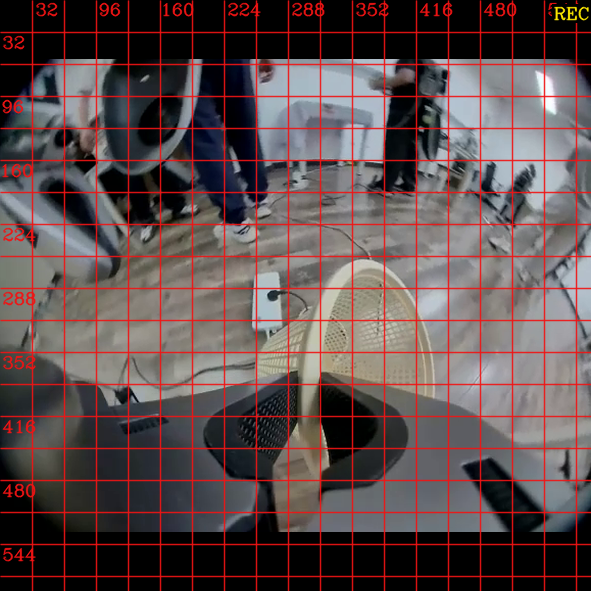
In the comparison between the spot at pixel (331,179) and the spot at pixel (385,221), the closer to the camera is the spot at pixel (385,221).
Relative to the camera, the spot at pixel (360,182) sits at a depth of 130.4 cm.
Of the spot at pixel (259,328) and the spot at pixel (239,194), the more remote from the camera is the spot at pixel (239,194).
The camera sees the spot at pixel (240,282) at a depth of 60.1 cm.
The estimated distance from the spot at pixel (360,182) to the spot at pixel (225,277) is 163.2 cm.
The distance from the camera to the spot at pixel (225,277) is 62.3 cm.
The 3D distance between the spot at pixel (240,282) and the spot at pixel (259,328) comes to 23.5 cm.
